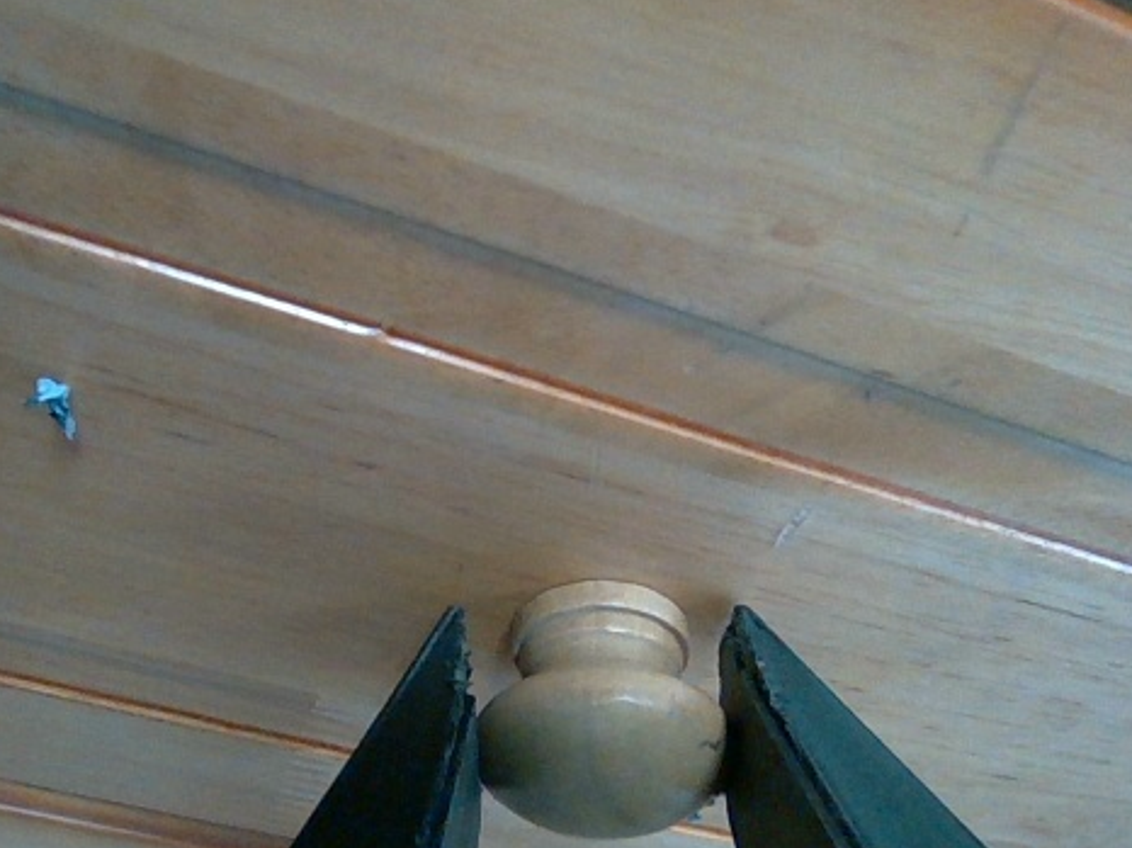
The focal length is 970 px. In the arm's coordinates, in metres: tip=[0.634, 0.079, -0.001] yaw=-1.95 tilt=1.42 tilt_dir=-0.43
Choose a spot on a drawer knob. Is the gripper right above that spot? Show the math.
Drawer knob: pixel (603, 737)
Spot straight below the gripper: (570, 636)
Offset right in the picture: about 0.000 m
Offset up in the picture: about -0.015 m
Picture right, in the arm's axes = (cos(yaw), sin(yaw)) = (cos(-1.95), sin(-1.95)) = (-0.370, -0.929)
Picture up, in the arm's axes = (-sin(yaw), cos(yaw)) = (0.929, -0.370)
Move = offset right * picture right + offset up * picture up = 0.000 * (-0.370, -0.929) + (-0.015) * (0.929, -0.370) = (-0.014, 0.006) m
New position = tip + move = (0.634, 0.079) + (-0.014, 0.006) = (0.620, 0.085) m
Distance to move = sqrt((-0.014)^2 + 0.006^2) = 0.015 m
Lined up (within 0.02 m)? 0.015 < 0.02, so yes
